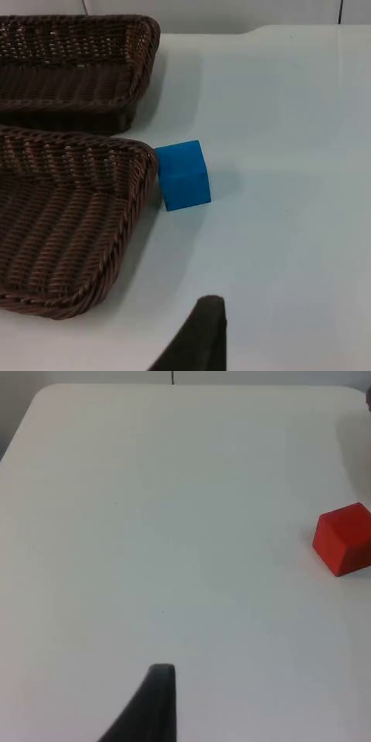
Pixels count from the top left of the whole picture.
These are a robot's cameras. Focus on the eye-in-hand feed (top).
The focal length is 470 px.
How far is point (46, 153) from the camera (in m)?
0.50
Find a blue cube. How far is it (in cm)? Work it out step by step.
Pixel: (183, 175)
Endpoints: (176, 143), (189, 206)
Span in the image = sqrt((189 - 176)^2 + (206 - 143)^2) = 64 px
True span ≈ 6.8 cm
Distance = focal length * true span / span in the image = 470 * 6.8 / 64 = 49.9 cm
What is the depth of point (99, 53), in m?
0.65
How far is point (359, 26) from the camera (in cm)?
72.4
